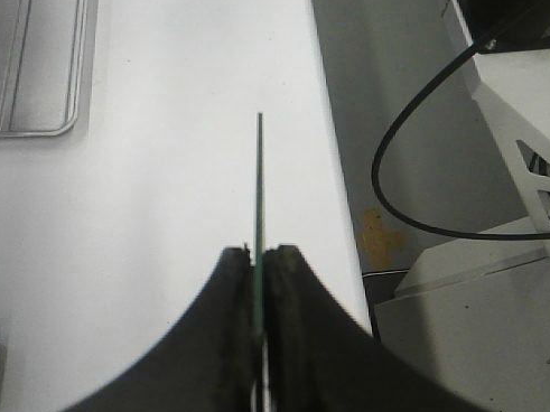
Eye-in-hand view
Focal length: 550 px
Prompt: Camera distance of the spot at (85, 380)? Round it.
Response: I'd say 12in.

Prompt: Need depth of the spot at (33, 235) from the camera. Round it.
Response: Its depth is about 14in.

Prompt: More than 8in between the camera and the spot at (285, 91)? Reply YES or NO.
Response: YES.

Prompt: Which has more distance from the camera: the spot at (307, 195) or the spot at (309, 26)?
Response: The spot at (309, 26) is the farther one.

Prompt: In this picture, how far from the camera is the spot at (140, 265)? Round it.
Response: 14in or so.

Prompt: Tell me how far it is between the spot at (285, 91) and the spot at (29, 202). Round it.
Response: Somewhere around 8in.

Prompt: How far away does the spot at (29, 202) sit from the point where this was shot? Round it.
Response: Maybe 14in.

